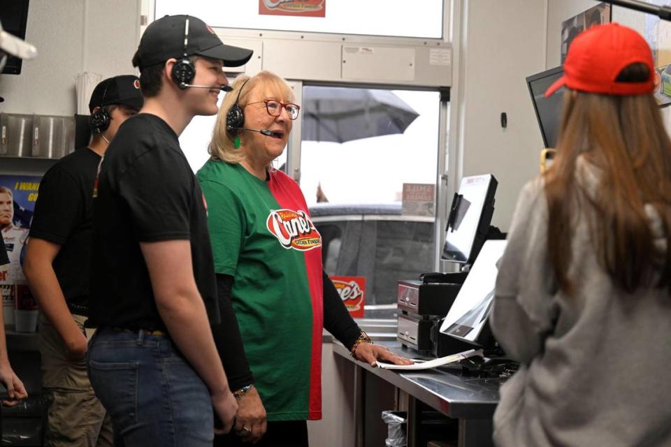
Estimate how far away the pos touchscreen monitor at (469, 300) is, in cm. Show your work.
Edge pixels: (501, 240), (461, 340)
Actual size ≈ 31.8 cm
Size in the image = sqrt((501 - 461)^2 + (340 - 240)^2) = 108 px
Focal length ≈ 810 px
Depth = focal length * actual size / size in the image = 810 * 31.8 / 108 = 238.5 cm
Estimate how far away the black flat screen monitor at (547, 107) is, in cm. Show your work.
Edge pixels: (535, 73), (555, 147)
Actual size ≈ 25.8 cm
Size in the image = sqrt((555 - 535)^2 + (147 - 73)^2) = 77 px
Depth = focal length * actual size / size in the image = 810 * 25.8 / 77 = 271.4 cm
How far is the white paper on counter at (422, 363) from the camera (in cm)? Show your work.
Edge pixels: (377, 367), (482, 353)
Actual size ≈ 29.7 cm
Size in the image = sqrt((482 - 377)^2 + (367 - 353)^2) = 106 px
Depth = focal length * actual size / size in the image = 810 * 29.7 / 106 = 227.0 cm
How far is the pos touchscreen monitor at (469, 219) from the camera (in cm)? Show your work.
Edge pixels: (479, 174), (460, 263)
Actual size ≈ 34.3 cm
Size in the image = sqrt((479 - 460)^2 + (263 - 174)^2) = 91 px
Depth = focal length * actual size / size in the image = 810 * 34.3 / 91 = 305.3 cm
